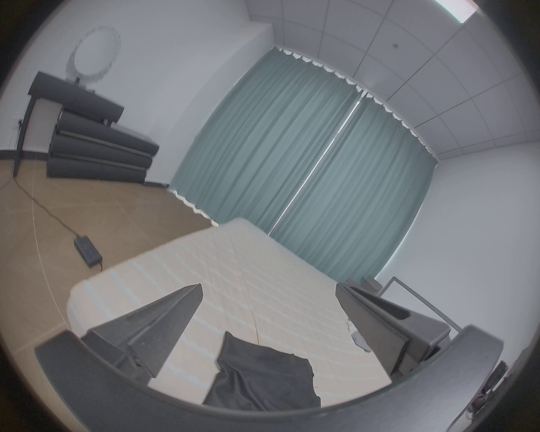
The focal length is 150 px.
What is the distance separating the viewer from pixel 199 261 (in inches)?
20.97

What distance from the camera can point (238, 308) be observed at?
0.445 meters

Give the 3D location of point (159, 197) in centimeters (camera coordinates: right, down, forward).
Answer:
(-138.0, -23.5, 154.8)

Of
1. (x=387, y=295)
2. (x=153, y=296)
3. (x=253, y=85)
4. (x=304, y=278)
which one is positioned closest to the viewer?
(x=153, y=296)

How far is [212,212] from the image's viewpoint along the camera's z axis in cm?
190.6

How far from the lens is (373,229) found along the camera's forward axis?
168.8cm

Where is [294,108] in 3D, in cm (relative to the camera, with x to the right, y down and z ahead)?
(32.9, -142.2, 163.5)

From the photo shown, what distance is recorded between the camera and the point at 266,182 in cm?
177.3

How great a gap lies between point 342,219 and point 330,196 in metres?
0.323

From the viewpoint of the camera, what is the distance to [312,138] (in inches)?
65.12

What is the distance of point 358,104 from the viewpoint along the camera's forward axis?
152.2cm

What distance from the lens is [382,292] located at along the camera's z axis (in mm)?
1439

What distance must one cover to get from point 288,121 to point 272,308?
1.972 meters

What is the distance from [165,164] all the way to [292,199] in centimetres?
174.7

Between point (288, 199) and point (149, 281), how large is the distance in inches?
63.29

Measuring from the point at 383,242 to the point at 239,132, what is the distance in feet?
8.117

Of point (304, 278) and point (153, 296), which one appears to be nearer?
point (153, 296)

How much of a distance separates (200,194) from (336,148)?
6.235 feet

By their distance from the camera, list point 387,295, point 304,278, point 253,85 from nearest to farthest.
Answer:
point 304,278
point 387,295
point 253,85

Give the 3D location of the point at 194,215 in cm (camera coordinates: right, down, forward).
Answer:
(-100.2, -1.0, 181.2)

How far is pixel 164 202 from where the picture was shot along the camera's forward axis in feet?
5.131

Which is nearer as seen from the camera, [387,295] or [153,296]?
[153,296]
